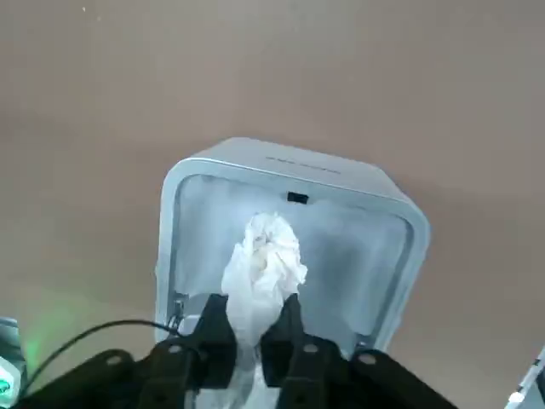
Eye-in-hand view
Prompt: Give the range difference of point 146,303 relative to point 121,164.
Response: Approx. 5.4 centimetres.

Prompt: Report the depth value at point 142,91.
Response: Approx. 28.2 centimetres.

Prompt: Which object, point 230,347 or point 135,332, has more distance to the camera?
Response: Point 135,332.

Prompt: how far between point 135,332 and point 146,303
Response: Approx. 4.6 centimetres.

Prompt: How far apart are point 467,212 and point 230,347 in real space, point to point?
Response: Approx. 25.5 centimetres.

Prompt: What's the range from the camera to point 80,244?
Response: Approx. 34.5 centimetres.

